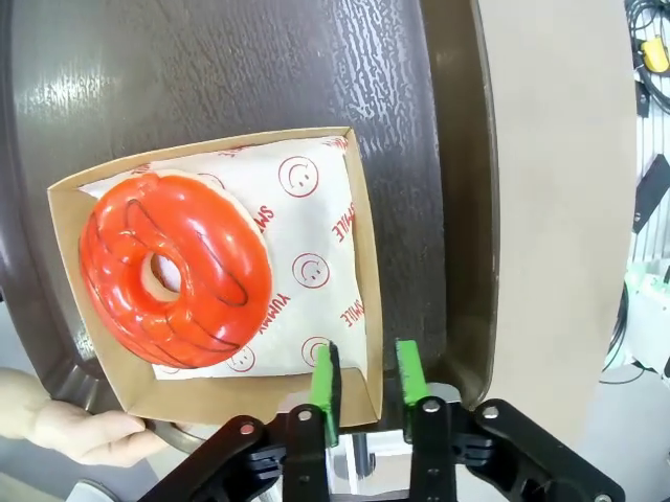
From the viewpoint of this photo, the surface at (x=281, y=268) is 165 mm away.
The range from the camera to the surface at (x=605, y=169) is 374 mm.
Of the surface at (x=252, y=431) and the surface at (x=605, y=345), the one nearer the lens is the surface at (x=252, y=431).
The surface at (x=562, y=299) is farther from the camera than the surface at (x=190, y=229) by 304 mm.
